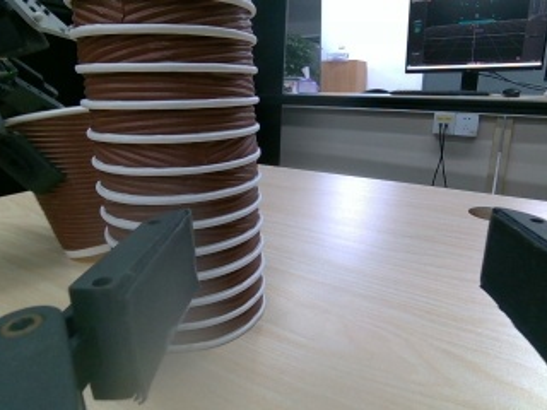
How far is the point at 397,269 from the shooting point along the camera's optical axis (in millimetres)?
281

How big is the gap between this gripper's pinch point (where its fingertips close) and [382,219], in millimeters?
290

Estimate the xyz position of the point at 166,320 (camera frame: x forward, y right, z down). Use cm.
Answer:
(8.5, -2.3, 2.6)

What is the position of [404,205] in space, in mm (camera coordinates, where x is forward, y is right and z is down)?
(423, 153, 1)

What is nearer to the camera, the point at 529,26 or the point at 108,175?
the point at 108,175

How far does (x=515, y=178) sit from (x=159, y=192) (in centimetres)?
153.4

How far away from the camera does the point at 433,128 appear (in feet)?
4.815

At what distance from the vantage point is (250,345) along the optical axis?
20.5 cm

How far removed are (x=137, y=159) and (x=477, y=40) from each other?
1.875 metres

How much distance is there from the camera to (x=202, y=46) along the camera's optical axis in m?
0.165

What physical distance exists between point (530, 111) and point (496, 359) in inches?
55.21

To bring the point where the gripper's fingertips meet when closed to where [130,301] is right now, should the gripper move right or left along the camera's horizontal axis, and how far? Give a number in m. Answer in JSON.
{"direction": "left", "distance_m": 0.044}

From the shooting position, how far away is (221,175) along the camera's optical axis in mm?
184

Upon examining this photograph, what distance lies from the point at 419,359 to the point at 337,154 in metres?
1.633

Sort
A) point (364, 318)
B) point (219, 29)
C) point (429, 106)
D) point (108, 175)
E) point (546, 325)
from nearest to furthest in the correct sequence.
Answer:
point (546, 325)
point (219, 29)
point (108, 175)
point (364, 318)
point (429, 106)

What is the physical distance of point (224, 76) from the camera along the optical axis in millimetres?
174

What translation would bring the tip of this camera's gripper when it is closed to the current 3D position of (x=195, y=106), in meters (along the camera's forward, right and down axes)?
(0.056, -0.053, -0.050)

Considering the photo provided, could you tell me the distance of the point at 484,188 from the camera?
1.426 m

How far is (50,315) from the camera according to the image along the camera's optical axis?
67mm

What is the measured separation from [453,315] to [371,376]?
0.257ft

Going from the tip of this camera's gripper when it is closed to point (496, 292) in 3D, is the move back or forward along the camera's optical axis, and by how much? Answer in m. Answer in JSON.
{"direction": "back", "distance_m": 0.022}

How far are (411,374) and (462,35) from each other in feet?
6.130

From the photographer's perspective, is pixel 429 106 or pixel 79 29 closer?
pixel 79 29

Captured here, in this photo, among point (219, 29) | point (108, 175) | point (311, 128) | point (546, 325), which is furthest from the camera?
point (311, 128)

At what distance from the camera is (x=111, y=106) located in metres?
0.166

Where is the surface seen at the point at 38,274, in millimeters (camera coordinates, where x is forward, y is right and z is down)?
(297, -177, 52)

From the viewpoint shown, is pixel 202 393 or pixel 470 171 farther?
pixel 470 171
